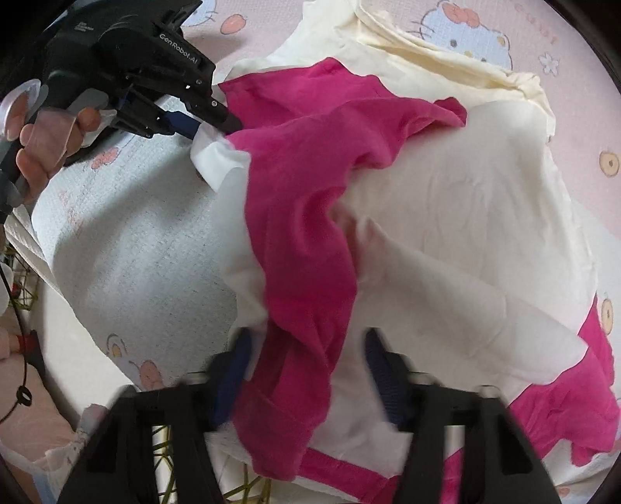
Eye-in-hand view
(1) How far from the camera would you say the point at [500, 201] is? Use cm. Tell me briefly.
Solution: About 14.9 centimetres from the camera.
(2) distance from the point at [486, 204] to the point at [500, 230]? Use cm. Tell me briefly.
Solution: ~2.4 centimetres
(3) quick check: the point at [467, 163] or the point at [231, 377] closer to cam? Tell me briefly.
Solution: Closer: the point at [231, 377]
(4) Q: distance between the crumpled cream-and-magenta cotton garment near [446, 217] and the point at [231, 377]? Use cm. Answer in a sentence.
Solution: The distance is about 16.2 centimetres.
